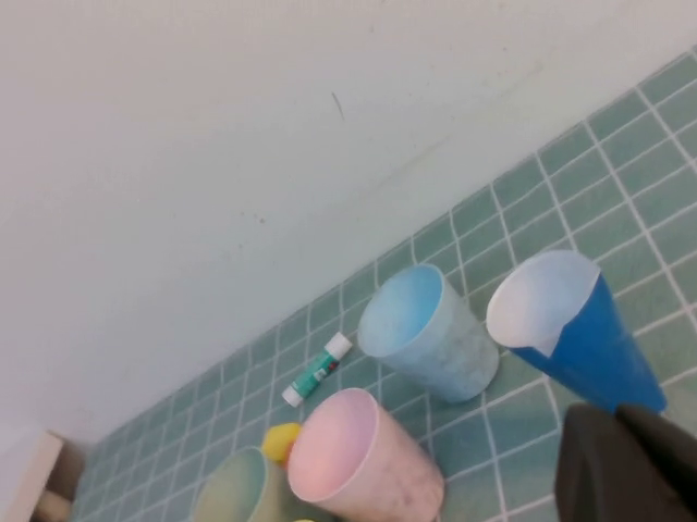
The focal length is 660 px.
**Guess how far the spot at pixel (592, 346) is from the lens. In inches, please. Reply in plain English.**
About 12 in from the camera.

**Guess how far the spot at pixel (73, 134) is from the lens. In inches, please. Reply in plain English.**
About 25 in from the camera.

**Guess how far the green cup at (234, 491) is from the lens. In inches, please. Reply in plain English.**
About 20 in from the camera.

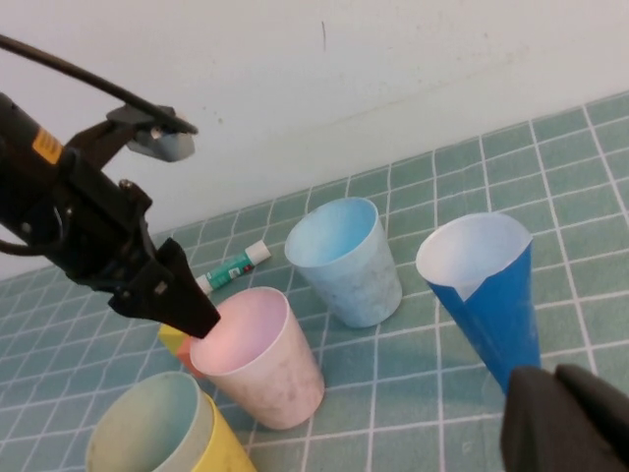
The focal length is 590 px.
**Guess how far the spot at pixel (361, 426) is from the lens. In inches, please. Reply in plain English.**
About 17 in from the camera.

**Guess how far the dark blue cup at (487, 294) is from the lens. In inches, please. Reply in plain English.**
About 12 in from the camera.

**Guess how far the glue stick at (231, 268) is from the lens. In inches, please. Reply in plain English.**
About 25 in from the camera.

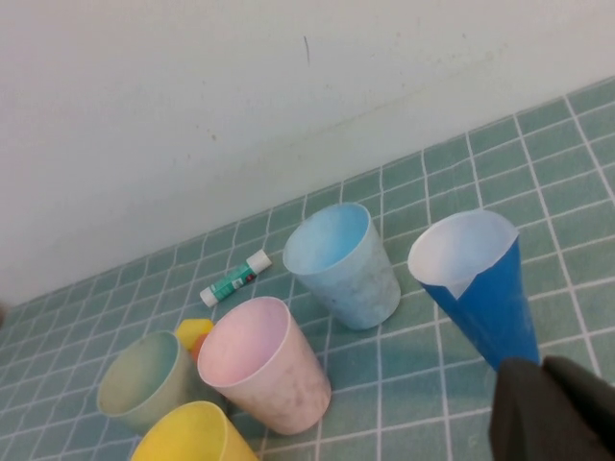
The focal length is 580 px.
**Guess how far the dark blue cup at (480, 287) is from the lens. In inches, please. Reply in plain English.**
About 12 in from the camera.

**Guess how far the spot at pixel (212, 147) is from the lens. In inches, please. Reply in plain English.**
About 27 in from the camera.

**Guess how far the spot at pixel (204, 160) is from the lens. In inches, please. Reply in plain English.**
About 27 in from the camera.

